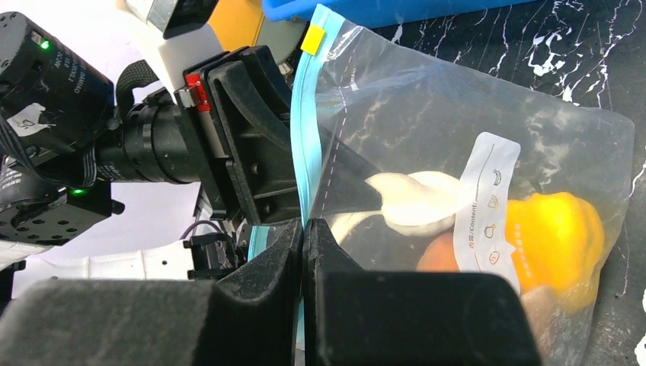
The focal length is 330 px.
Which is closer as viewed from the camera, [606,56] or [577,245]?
[577,245]

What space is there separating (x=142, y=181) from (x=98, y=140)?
0.037 meters

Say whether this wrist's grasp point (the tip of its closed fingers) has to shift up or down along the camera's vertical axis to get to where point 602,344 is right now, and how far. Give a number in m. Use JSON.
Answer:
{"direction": "down", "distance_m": 0.109}

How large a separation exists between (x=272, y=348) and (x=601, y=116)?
1.096ft

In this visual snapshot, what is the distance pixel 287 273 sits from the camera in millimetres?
91

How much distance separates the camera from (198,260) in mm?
472

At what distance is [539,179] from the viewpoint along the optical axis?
10.95 inches

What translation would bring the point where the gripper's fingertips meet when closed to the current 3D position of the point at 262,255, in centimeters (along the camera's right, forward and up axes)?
(-1.0, -4.8, -0.4)

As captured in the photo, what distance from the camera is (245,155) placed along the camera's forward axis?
0.619 ft

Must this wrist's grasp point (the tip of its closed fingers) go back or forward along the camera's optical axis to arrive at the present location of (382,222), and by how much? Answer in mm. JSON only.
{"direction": "forward", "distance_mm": 46}

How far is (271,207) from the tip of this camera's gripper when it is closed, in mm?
62

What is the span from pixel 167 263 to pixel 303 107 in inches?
15.04

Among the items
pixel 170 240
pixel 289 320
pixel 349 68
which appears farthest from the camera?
pixel 170 240

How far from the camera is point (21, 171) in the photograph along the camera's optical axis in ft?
0.689

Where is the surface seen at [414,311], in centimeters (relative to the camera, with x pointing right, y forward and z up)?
(0.9, 3.1, -1.2)

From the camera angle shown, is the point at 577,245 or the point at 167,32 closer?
the point at 167,32

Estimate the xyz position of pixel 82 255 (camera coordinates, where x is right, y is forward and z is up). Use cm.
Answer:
(-50.1, 68.0, -14.3)

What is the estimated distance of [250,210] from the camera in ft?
0.661

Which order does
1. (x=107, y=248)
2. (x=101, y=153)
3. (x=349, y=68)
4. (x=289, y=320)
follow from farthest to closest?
(x=107, y=248), (x=101, y=153), (x=349, y=68), (x=289, y=320)

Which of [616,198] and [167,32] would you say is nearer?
[167,32]

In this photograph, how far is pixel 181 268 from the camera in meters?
0.458

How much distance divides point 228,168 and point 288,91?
2.49 inches

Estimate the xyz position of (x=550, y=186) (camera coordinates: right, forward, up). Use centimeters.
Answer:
(19.1, 27.6, 0.0)

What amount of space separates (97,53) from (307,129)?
0.617 metres

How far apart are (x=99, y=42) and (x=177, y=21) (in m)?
0.557

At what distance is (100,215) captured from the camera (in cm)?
23.6

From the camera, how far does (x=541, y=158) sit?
0.282m
